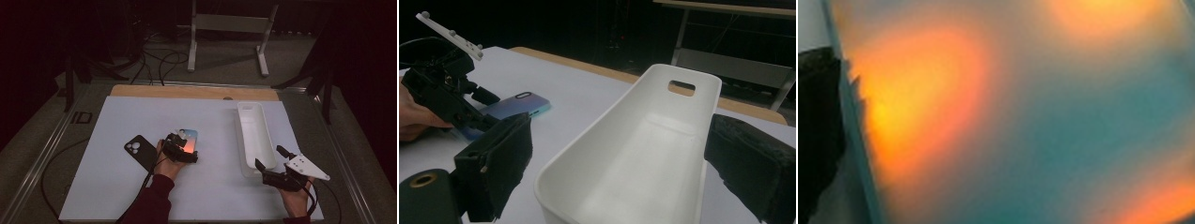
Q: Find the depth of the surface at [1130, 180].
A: 85mm
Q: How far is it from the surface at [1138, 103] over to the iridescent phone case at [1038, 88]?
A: 19mm
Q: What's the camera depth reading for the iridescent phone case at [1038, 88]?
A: 89mm
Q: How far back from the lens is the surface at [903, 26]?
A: 102mm
